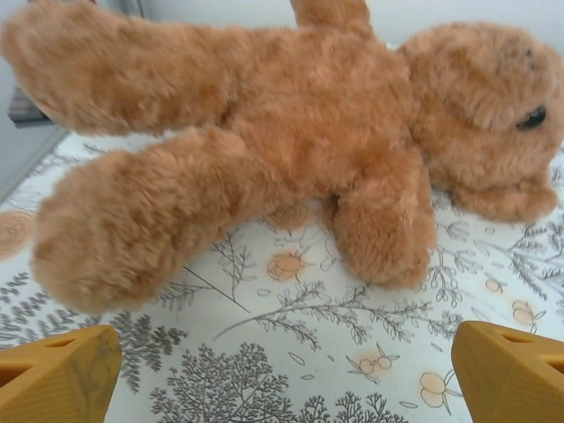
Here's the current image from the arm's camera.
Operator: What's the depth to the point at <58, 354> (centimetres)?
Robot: 7.4 cm
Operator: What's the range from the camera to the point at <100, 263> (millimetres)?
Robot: 126 mm
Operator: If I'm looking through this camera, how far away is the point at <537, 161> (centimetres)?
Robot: 20.6 cm
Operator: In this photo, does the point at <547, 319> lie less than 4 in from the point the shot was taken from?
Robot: nope
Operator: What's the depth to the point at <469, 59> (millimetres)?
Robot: 176 mm
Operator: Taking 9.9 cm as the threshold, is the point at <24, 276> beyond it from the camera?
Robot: yep
